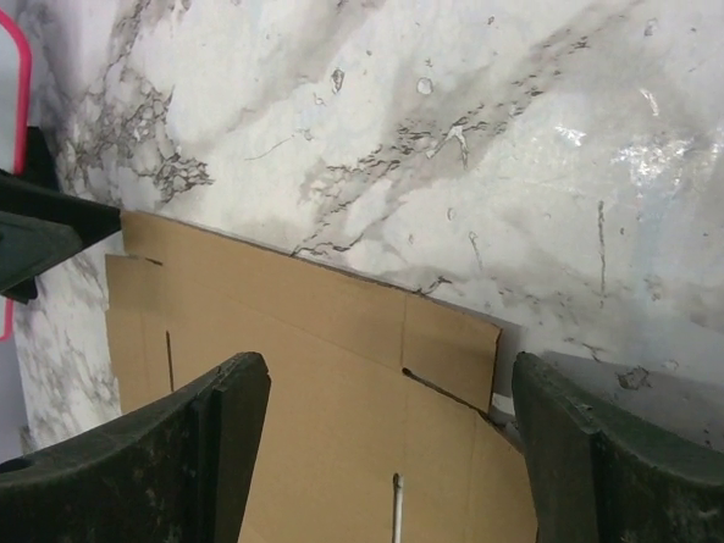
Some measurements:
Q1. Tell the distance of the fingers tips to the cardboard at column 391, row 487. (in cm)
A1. 7.4 centimeters.

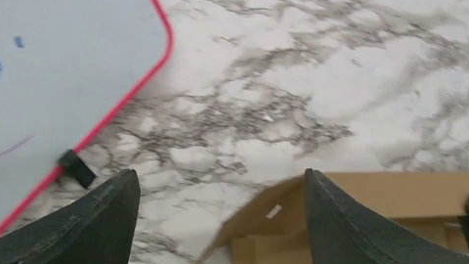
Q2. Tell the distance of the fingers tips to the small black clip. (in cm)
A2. 19.3 centimeters.

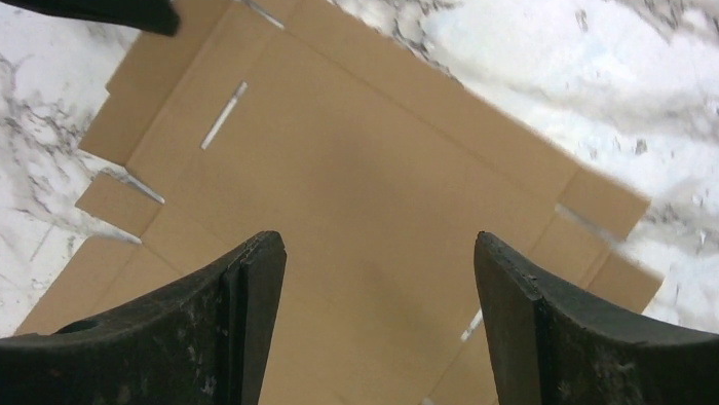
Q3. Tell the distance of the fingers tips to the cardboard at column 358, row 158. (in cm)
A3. 12.2 centimeters.

